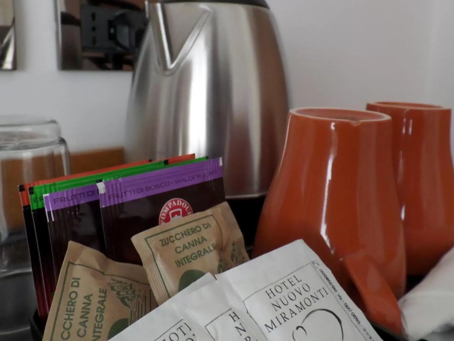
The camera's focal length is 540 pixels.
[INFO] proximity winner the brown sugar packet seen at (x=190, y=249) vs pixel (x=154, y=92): The brown sugar packet seen at (x=190, y=249)
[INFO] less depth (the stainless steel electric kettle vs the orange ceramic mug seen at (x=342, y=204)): The orange ceramic mug
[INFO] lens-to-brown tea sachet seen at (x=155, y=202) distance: 26 cm
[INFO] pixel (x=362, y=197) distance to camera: 27 cm
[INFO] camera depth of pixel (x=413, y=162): 32 cm
